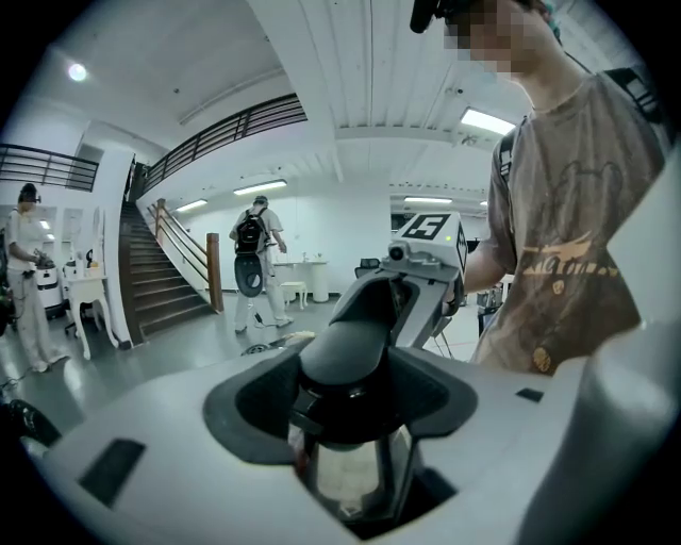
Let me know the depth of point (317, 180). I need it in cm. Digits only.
313.5
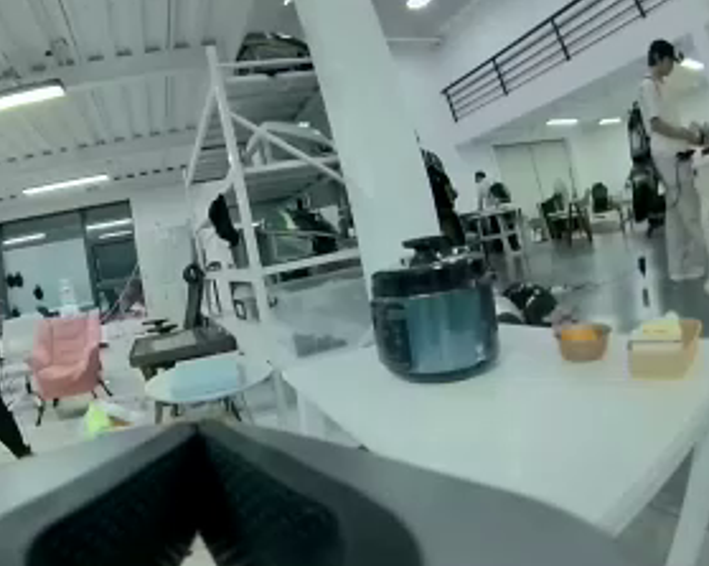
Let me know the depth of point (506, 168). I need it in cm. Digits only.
776.9
